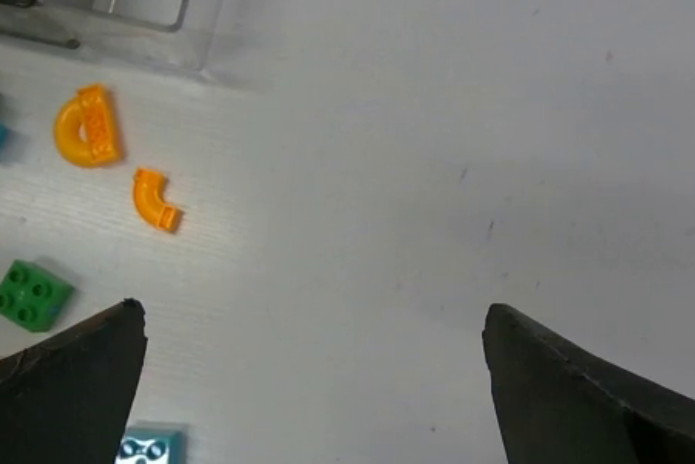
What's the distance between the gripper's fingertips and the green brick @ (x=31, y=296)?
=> 25.9 centimetres
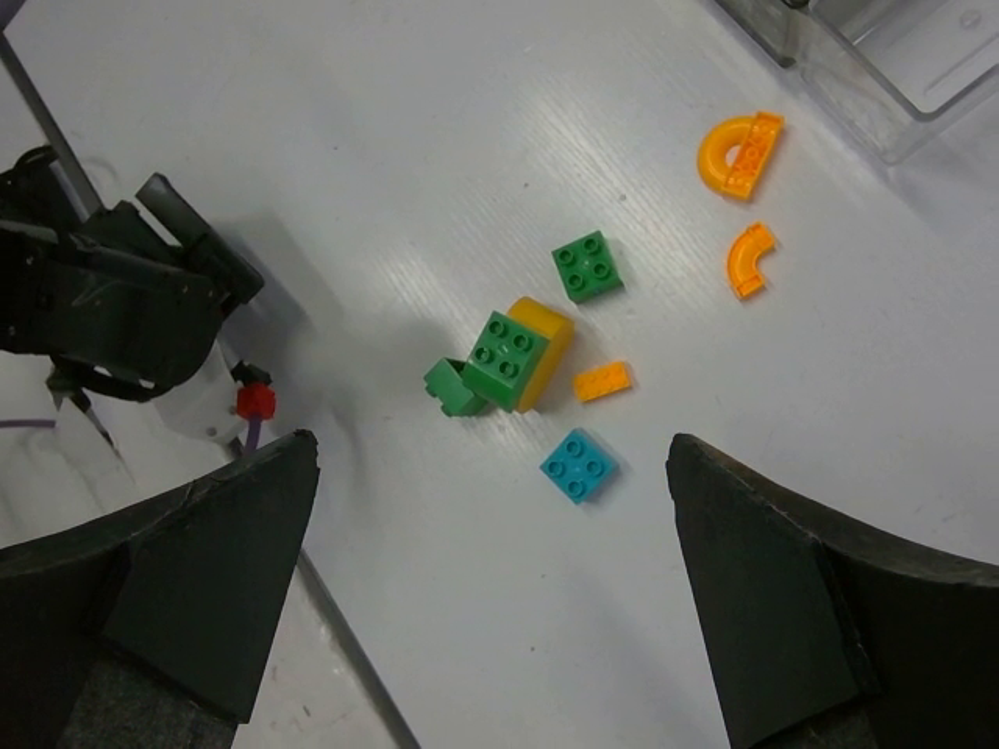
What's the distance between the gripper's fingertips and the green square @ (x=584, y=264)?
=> 22.9 centimetres
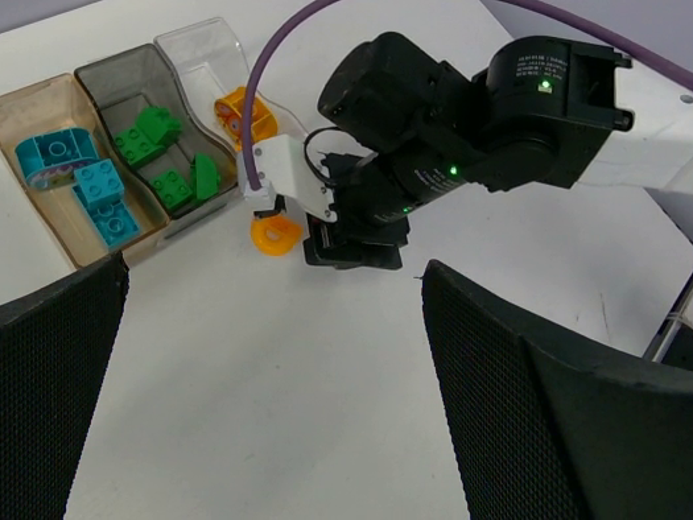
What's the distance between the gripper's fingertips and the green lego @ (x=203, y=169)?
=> 34.6 centimetres
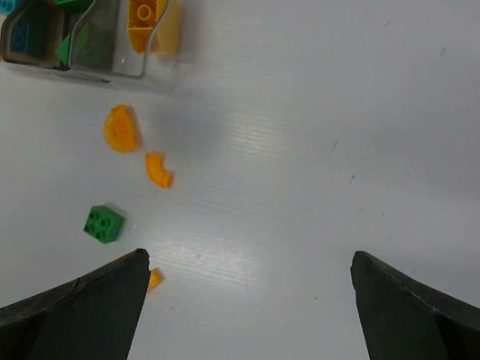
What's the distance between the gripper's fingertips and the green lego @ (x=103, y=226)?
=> 29.2 centimetres
